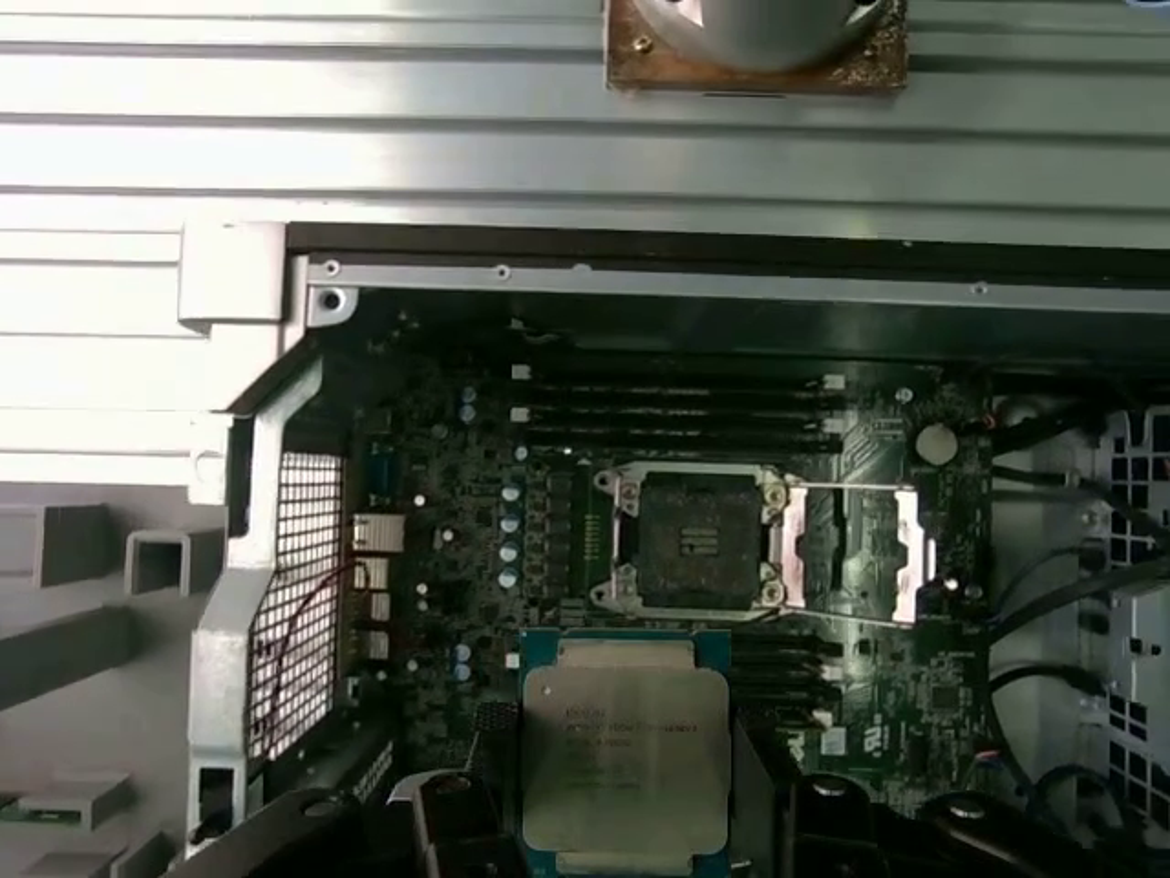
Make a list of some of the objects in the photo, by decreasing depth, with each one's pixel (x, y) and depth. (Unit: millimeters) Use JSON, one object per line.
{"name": "black cable", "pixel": [1031, 432], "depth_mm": 363}
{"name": "black cable", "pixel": [1077, 677], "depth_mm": 360}
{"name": "black cable", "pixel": [1059, 774], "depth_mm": 355}
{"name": "green computer motherboard", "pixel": [536, 485], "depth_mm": 355}
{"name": "gray plastic part", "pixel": [95, 796], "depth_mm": 348}
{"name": "gray plastic part", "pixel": [156, 560], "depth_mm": 346}
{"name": "black cable", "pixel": [1141, 522], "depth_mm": 336}
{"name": "black cable", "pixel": [1024, 785], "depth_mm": 335}
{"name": "gray plastic part", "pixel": [41, 546], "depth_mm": 333}
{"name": "black cable", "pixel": [1121, 578], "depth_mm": 324}
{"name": "gray plastic part", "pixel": [52, 655], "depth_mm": 319}
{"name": "gray plastic part", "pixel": [229, 273], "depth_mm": 209}

